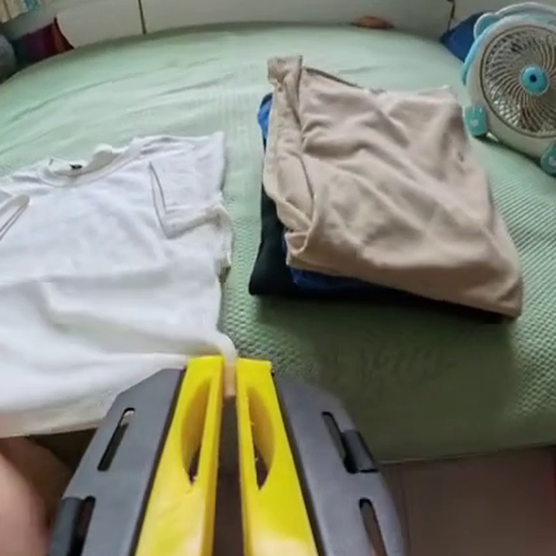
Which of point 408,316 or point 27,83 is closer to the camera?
point 408,316

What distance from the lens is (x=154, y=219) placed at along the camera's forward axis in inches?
19.19

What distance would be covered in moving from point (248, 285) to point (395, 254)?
0.542 ft

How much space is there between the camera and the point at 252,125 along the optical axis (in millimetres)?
665

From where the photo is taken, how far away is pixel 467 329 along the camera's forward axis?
0.373m

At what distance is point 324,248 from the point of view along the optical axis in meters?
0.296

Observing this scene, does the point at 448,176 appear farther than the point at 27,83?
No

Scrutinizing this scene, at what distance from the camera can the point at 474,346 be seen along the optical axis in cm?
36.6

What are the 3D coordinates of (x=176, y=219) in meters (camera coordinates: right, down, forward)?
(-0.136, -0.082, 0.483)

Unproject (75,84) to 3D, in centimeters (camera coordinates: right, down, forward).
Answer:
(-62.2, -67.0, 101.0)

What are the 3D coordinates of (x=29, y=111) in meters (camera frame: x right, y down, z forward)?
(-0.716, -0.552, 0.901)

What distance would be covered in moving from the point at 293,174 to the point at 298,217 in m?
0.070

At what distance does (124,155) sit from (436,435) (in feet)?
2.102

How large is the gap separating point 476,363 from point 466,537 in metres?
0.594

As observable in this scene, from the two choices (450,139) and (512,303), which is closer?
(512,303)

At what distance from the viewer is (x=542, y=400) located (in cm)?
35.1

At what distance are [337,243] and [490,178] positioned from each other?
1.446 ft

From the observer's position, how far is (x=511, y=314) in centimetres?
34.4

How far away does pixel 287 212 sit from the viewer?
0.329 m

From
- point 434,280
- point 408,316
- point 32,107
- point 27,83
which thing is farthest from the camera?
point 27,83

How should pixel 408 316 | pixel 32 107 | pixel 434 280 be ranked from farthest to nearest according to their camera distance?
1. pixel 32 107
2. pixel 408 316
3. pixel 434 280

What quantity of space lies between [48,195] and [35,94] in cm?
80.3

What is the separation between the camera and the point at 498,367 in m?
0.359
